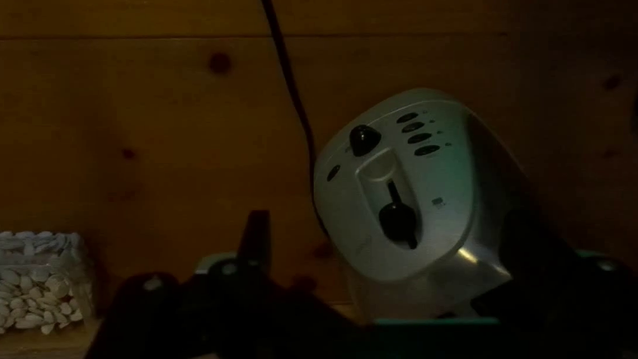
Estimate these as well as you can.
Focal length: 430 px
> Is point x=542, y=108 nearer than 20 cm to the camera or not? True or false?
False
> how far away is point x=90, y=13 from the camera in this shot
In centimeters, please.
That's 32.8 cm.
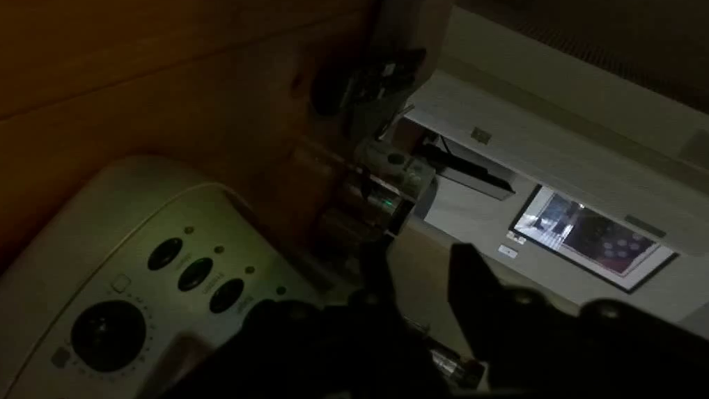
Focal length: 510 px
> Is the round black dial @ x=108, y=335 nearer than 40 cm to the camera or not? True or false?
True
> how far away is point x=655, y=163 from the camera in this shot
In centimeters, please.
That's 155.3 cm.
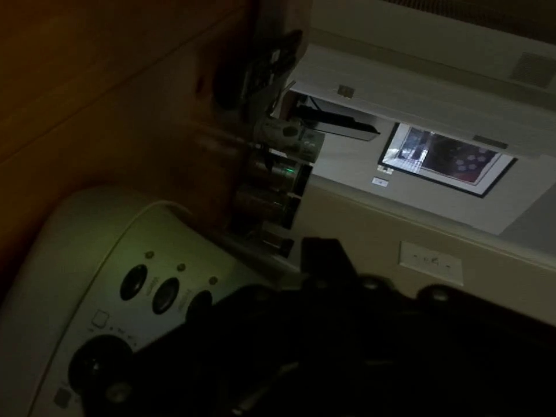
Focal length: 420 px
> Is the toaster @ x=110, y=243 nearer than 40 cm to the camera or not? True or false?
True
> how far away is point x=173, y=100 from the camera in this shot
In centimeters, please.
That's 29.7 cm.
